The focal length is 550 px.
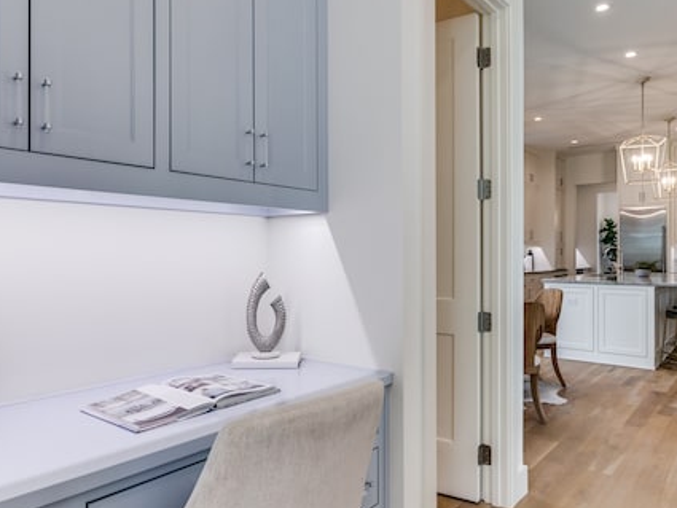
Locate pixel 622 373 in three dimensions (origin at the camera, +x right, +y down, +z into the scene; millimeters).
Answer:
(2772, 1166, 5193)

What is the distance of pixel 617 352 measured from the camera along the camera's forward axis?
18.1ft

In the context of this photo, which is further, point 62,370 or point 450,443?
point 450,443

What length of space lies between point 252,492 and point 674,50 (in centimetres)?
549

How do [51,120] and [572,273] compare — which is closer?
[51,120]

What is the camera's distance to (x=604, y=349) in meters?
5.58

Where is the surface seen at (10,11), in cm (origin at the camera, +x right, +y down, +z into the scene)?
(-69, -51, 118)

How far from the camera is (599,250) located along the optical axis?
33.3ft

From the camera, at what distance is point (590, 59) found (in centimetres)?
513

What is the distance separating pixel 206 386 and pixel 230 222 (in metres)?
0.69

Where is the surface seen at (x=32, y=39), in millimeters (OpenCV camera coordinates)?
(-659, -466, 1218)

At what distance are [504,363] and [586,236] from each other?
891 cm

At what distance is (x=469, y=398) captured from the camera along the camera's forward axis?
264cm

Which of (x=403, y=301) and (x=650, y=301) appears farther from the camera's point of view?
(x=650, y=301)

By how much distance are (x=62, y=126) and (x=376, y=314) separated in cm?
105

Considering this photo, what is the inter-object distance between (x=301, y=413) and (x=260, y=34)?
120 cm

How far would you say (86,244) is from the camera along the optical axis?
1672 mm

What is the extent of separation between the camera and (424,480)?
1.89 meters

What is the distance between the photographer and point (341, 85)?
1915 mm

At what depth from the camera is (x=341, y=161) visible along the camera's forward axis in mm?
1924

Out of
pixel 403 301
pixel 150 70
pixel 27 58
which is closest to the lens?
pixel 27 58

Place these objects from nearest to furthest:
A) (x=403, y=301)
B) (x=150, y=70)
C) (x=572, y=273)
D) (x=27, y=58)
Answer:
(x=27, y=58)
(x=150, y=70)
(x=403, y=301)
(x=572, y=273)

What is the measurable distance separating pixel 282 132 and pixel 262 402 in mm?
845
